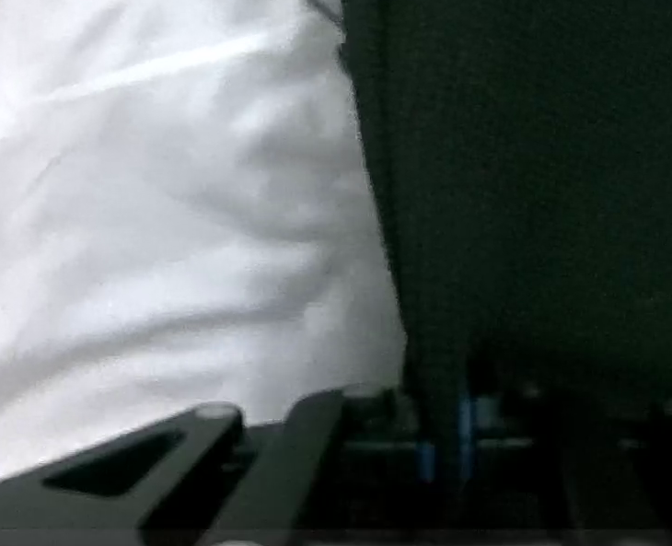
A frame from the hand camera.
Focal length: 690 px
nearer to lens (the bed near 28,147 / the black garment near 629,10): The bed
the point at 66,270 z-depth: 17.4 cm
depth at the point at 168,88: 17.7 cm
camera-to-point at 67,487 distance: 8.5 cm
